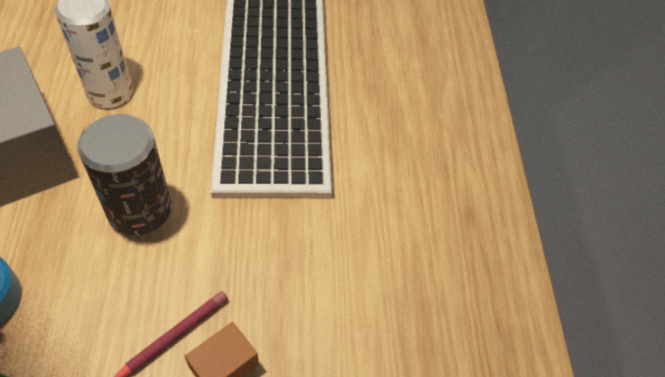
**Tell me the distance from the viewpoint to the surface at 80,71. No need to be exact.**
Depth: 695 mm.

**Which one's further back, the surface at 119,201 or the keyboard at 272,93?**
The keyboard at 272,93 is the farther one.

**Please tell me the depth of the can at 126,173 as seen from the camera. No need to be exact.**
Looks like 562 mm.

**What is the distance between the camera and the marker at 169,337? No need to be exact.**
I'd say 585 mm.

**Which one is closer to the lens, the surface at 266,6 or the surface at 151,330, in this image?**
Looks like the surface at 151,330.

